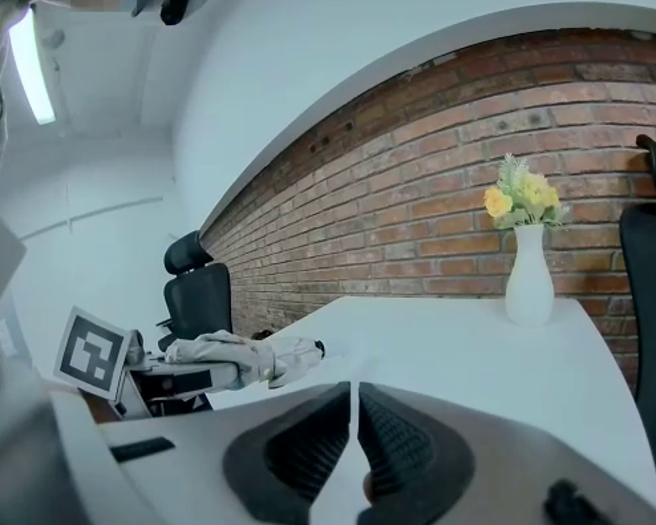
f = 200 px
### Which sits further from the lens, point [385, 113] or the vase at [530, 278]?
point [385, 113]

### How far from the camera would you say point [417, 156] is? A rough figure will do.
0.52 m or so.

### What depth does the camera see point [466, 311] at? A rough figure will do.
About 0.43 m.

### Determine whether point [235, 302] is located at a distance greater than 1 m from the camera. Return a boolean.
True

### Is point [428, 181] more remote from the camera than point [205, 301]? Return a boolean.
False

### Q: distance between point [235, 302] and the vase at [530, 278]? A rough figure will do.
About 2.25 m.

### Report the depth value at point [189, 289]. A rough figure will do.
Close to 0.98 m.

